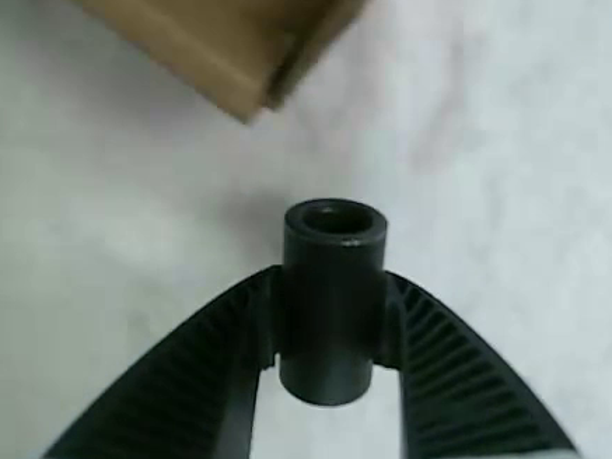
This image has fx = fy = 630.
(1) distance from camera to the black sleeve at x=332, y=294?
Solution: ~4.5 in
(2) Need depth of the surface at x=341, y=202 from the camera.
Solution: ~4.9 in
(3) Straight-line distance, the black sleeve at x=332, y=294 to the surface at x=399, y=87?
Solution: ~1.8 in
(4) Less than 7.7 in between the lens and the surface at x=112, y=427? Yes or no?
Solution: yes
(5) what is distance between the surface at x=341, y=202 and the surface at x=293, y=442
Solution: ~2.9 in
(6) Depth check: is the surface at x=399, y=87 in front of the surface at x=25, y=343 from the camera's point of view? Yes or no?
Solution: yes
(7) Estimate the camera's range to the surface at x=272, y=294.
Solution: ~4.8 in
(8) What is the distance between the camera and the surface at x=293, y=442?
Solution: ~6.5 in
